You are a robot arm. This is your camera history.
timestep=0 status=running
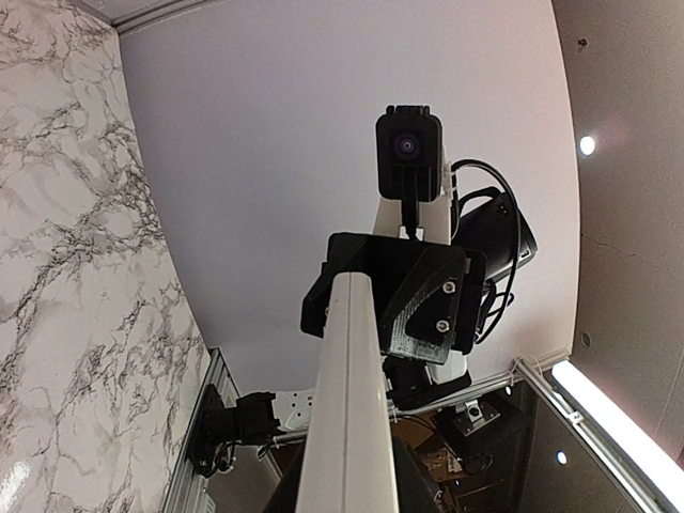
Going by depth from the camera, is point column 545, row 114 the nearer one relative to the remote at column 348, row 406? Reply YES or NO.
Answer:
NO.
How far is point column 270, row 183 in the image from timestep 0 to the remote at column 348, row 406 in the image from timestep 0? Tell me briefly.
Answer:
About 63.9 centimeters, straight-line.
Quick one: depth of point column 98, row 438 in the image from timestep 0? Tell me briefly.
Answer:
About 29.9 centimeters from the camera.
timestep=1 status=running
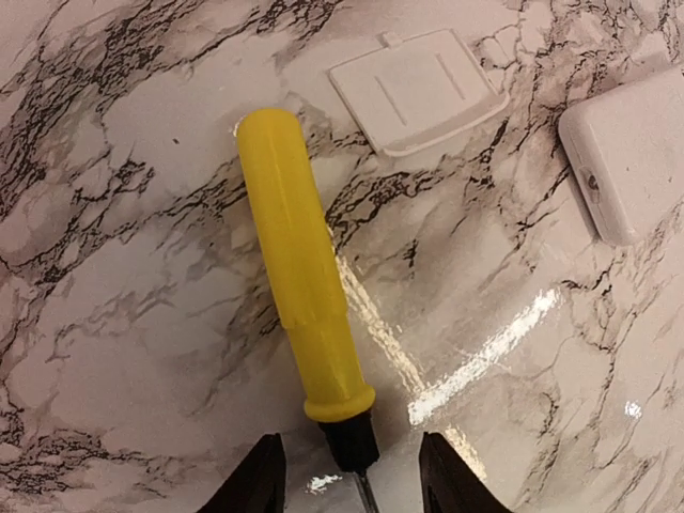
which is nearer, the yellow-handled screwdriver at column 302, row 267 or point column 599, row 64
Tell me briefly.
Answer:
the yellow-handled screwdriver at column 302, row 267
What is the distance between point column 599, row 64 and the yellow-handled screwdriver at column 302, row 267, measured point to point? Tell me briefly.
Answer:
approx 15.4 centimeters
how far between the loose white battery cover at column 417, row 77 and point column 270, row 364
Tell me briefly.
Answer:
My estimate is 9.8 centimeters.
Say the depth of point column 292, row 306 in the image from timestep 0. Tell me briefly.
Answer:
Approximately 74.9 centimeters.
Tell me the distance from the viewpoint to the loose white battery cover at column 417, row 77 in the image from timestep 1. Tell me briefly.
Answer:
Maybe 10.2 centimeters.
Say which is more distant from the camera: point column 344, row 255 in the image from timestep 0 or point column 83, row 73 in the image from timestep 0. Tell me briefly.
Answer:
The more distant is point column 83, row 73 in the image from timestep 0.
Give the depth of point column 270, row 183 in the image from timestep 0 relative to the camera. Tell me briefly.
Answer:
Estimated at 66.4 centimeters.
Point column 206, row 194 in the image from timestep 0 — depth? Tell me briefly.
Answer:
Approximately 65.1 centimeters.
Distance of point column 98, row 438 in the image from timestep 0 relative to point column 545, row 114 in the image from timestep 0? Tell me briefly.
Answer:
~98.1 centimeters
